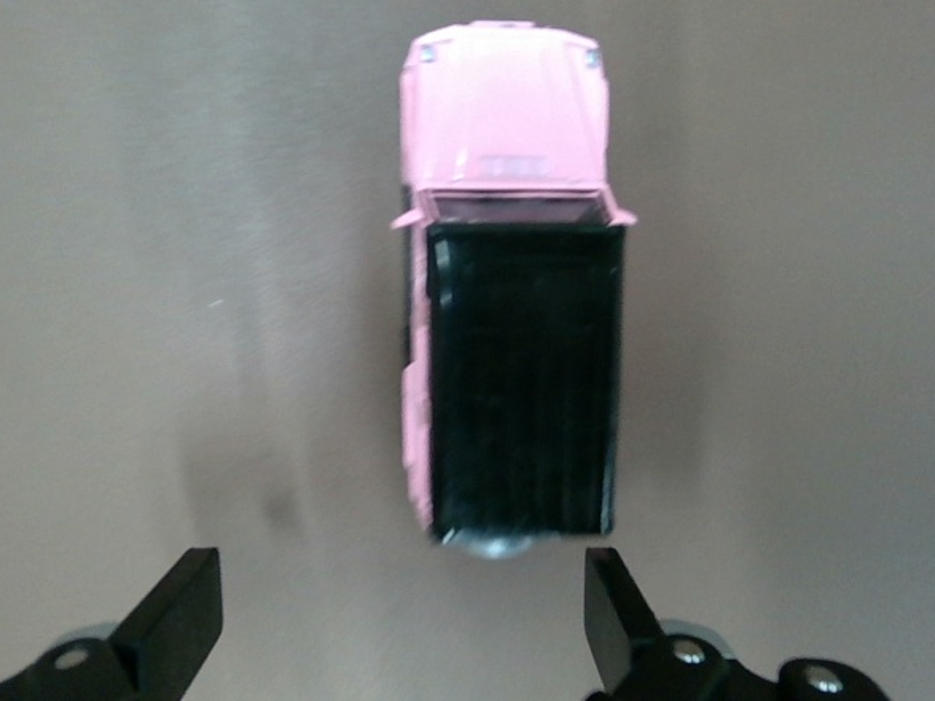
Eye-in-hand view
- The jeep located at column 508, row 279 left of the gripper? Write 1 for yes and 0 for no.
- 0
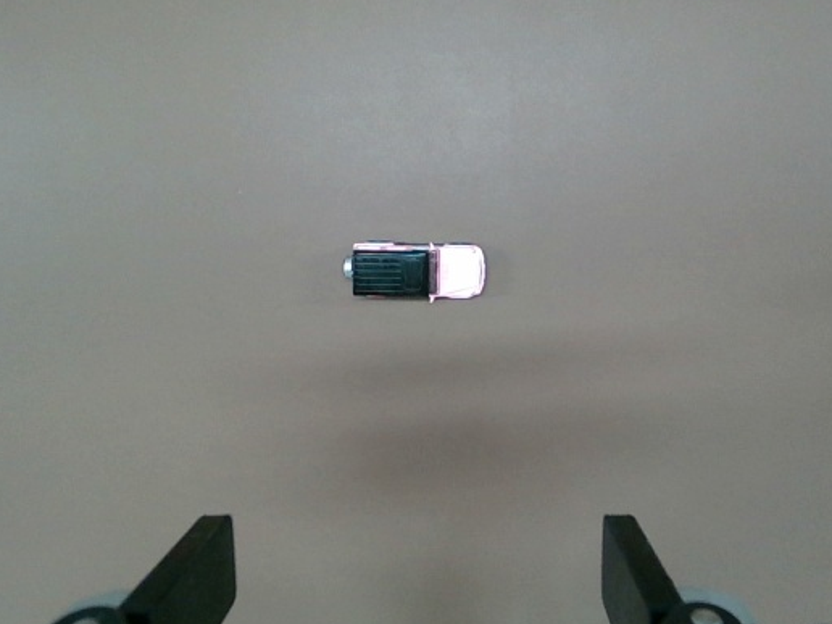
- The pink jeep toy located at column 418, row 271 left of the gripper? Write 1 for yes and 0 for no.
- 1
